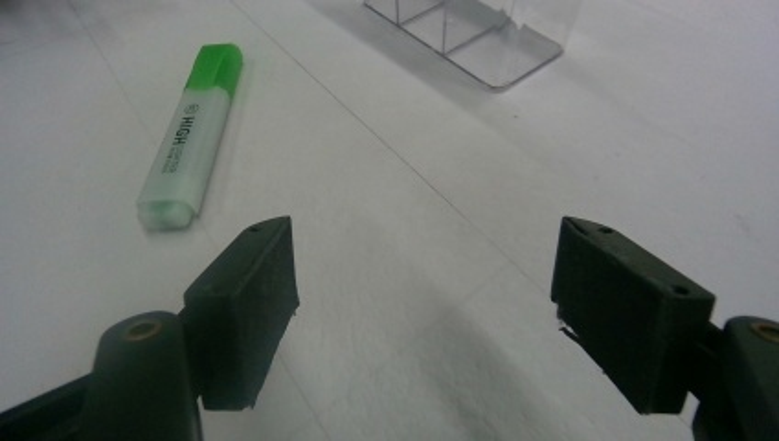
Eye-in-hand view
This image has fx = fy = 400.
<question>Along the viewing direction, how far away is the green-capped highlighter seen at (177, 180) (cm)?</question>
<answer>The depth is 17.6 centimetres.</answer>
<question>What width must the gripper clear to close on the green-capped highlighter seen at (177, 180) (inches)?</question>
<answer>0.9 inches</answer>
